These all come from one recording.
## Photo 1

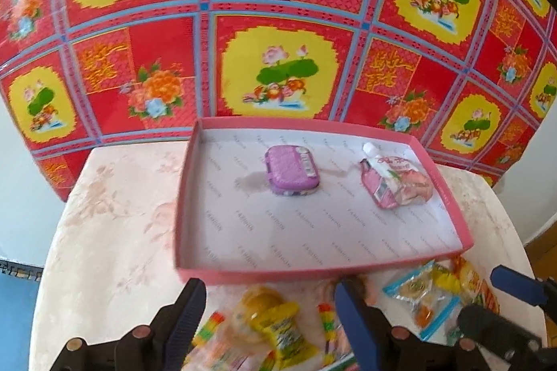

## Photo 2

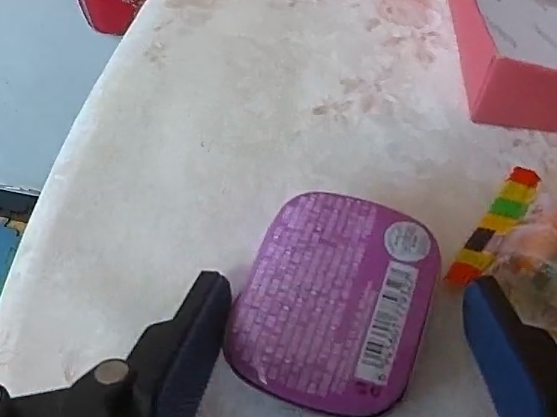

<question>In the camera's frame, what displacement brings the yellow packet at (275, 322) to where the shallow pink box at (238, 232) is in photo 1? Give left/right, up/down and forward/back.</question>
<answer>3.0 cm left, 5.5 cm up and 5.8 cm forward</answer>
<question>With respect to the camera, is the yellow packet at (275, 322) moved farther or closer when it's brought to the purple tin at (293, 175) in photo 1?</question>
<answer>farther</answer>
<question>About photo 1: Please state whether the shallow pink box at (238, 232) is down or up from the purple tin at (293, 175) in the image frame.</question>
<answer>down</answer>
